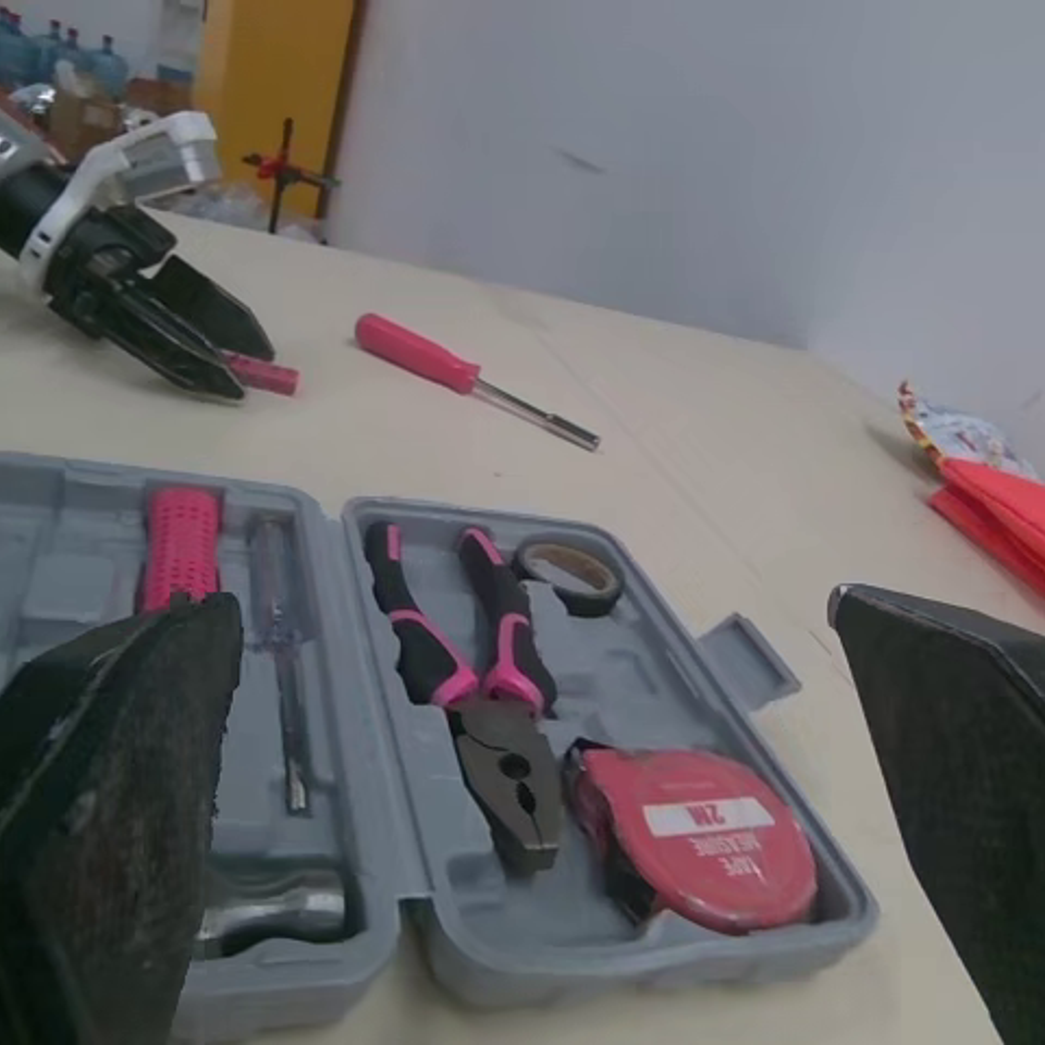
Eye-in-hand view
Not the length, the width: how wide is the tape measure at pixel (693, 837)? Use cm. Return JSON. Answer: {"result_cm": 6.6}
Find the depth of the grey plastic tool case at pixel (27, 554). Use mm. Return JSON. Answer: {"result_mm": 280}
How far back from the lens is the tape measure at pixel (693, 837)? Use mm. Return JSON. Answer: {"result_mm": 235}
